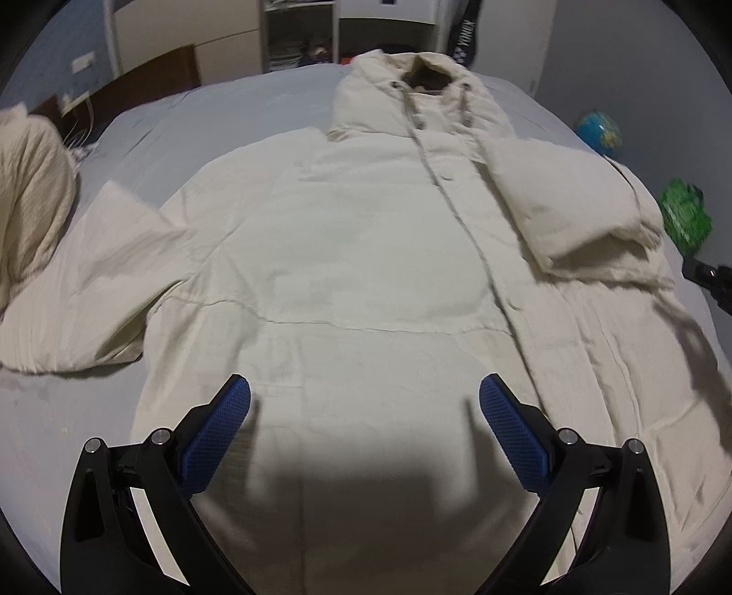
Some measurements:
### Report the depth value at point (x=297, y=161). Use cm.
24.4 centimetres

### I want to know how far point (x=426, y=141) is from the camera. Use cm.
26.3 centimetres

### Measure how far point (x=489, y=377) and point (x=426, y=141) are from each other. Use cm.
25.8 centimetres

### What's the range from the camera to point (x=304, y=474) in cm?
10.2 centimetres

